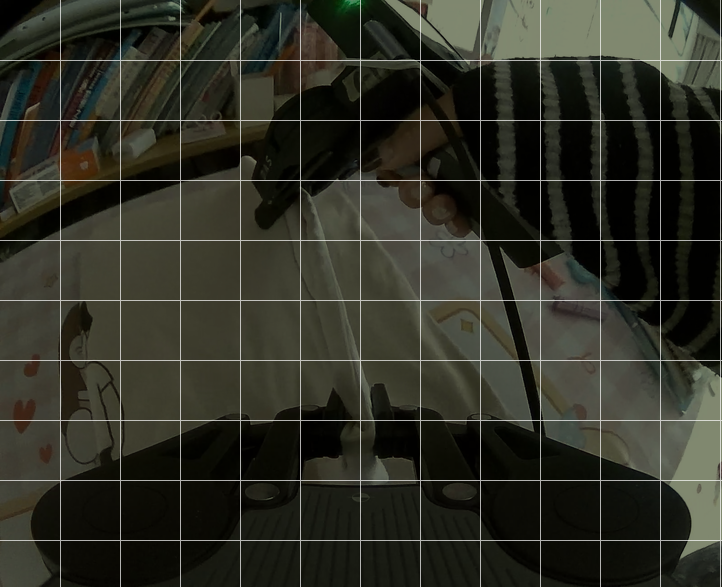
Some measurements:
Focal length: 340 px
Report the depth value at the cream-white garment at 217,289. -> 24.7 centimeters
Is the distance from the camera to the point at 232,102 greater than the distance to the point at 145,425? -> yes
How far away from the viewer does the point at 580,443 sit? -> 20.5 centimeters
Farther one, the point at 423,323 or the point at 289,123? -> the point at 423,323
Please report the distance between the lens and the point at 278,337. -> 22.8 centimeters
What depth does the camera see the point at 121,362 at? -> 20.1 centimeters
